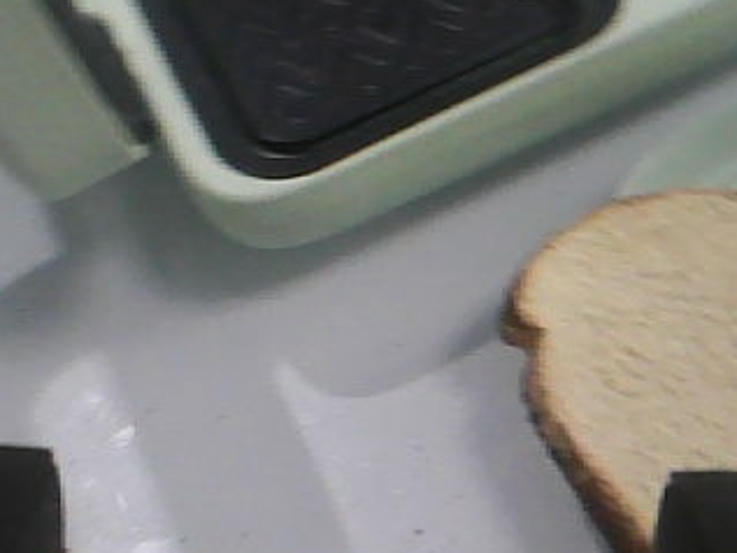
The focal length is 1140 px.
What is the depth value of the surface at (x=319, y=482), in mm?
Close to 339 millimeters.

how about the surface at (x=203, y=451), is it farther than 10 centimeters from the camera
Yes

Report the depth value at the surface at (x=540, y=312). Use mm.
Approximately 316 millimeters.

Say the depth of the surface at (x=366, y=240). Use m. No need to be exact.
The depth is 0.39 meters.

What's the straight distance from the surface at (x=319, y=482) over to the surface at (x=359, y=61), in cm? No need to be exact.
~13 centimeters

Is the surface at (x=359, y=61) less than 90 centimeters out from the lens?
Yes

